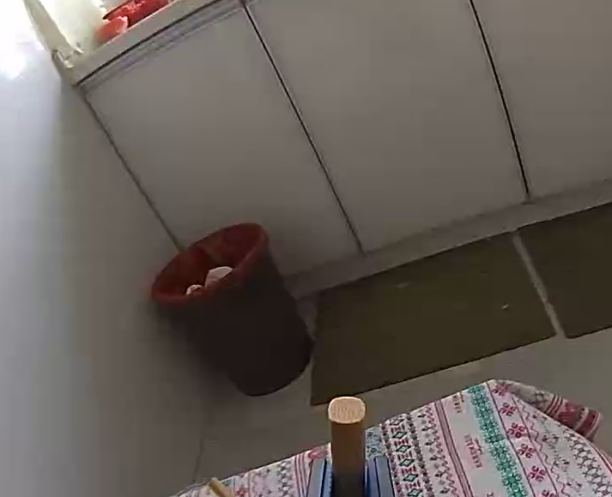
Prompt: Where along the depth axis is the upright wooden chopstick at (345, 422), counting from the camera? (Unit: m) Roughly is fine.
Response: Roughly 0.10 metres from the viewpoint.

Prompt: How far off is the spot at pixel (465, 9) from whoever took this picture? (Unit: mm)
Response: I'd say 916 millimetres.

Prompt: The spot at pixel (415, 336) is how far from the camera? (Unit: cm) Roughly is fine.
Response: Close to 105 centimetres.

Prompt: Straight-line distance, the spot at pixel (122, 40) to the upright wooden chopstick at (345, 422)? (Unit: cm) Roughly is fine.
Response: I get 107 centimetres.

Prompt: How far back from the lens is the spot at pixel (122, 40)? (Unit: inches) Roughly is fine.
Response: Looks like 39 inches.

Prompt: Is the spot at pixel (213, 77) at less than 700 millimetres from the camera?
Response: nope

